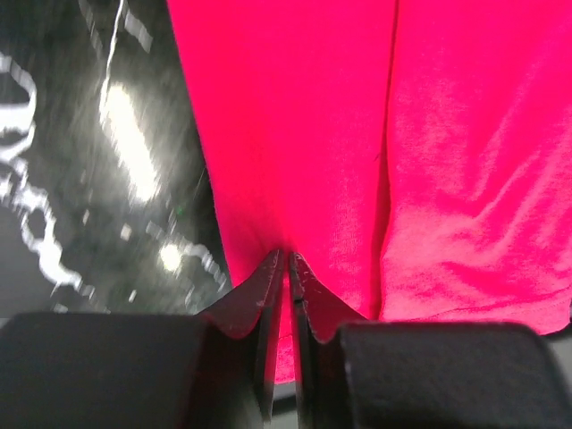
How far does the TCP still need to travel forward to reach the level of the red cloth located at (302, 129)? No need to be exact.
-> 3 cm.
